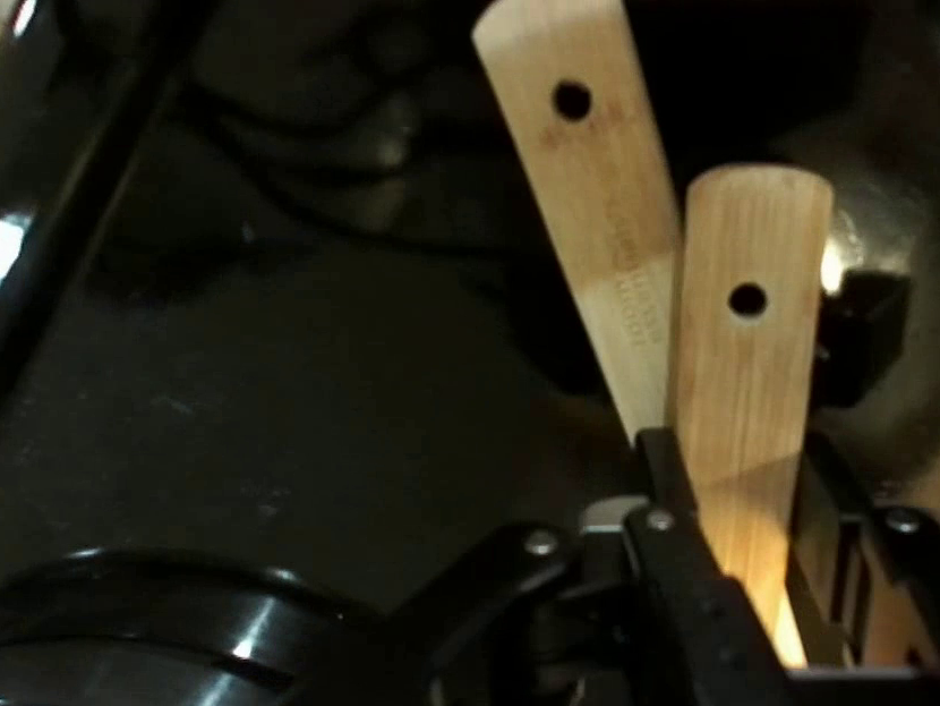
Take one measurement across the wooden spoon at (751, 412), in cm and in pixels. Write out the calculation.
True size ≈ 2.6 cm
Edge pixels: (671, 408), (808, 415)
Apparent size = √((808 − 671)² + (415 − 408)²) = 137 px
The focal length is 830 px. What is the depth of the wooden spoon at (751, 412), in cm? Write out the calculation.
Distance from the camera = focal length × true size / apparent size = 830 × 2.6 / 137 = 15.8 cm
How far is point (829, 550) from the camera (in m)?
0.15
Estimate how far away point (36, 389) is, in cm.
18.7
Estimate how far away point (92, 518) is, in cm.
20.0
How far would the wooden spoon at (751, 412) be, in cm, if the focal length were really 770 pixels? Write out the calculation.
Distance from the camera = focal length × true size / apparent size = 770 × 2.6 / 137 = 14.6 cm
